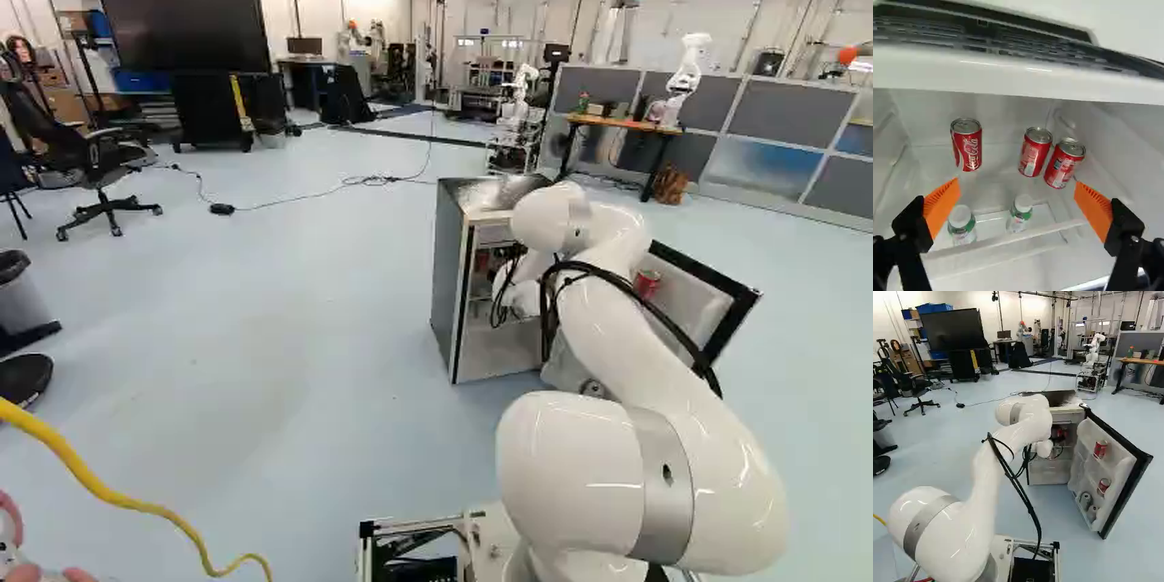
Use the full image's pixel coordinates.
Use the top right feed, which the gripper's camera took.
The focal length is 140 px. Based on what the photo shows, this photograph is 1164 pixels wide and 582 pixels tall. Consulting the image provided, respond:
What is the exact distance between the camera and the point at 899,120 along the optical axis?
317 mm

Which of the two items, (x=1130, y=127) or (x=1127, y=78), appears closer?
(x=1127, y=78)

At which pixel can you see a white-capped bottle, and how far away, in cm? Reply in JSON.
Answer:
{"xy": [961, 224], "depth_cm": 26.5}

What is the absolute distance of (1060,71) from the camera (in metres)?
0.074

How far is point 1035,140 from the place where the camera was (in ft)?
0.907

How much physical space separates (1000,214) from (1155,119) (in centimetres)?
39.7

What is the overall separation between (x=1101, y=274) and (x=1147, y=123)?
31.4 centimetres

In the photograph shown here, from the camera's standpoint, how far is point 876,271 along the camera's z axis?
0.269 feet

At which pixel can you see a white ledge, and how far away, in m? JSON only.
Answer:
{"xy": [1001, 72], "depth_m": 0.071}

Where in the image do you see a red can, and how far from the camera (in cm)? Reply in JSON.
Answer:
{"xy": [966, 145], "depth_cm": 27.4}

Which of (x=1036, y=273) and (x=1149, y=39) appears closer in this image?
(x=1149, y=39)

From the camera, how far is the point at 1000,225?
0.385m

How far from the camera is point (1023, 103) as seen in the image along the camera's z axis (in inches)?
15.10

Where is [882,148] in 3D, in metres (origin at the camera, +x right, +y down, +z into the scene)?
(-0.238, 0.005, 0.253)

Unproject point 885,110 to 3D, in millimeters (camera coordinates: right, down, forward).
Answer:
(-247, -65, 271)

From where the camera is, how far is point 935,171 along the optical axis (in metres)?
0.412

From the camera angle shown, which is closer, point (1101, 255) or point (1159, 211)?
point (1159, 211)

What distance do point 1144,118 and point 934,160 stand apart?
459 mm

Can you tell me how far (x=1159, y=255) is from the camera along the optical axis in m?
0.088

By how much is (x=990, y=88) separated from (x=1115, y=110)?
245 millimetres
